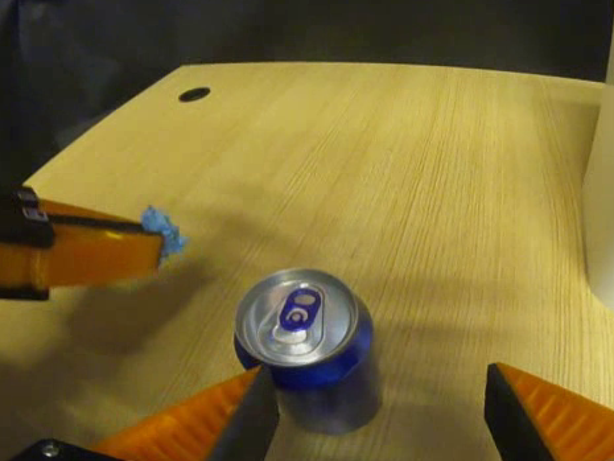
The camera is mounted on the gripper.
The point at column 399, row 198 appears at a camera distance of 39.7cm.
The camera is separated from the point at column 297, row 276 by 18.3cm.
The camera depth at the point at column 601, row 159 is 26.8cm.
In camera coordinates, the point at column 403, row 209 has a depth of 38.6cm.
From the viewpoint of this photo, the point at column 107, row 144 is 60.9cm away.
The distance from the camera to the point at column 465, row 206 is 37.0cm.
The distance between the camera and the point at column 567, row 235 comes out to 31.5cm.
